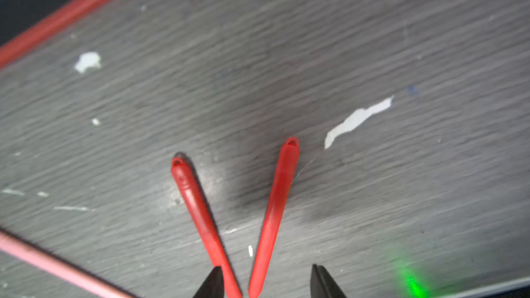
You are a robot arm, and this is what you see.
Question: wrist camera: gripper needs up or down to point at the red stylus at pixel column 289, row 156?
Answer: Up

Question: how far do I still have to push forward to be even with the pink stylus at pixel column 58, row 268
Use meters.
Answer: Roughly 0.016 meters

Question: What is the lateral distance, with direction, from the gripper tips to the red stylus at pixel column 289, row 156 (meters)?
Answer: Right: 0.005 meters

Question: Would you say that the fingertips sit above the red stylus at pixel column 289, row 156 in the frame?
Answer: No

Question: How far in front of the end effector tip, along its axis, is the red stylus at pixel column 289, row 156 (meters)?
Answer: Roughly 0.020 meters

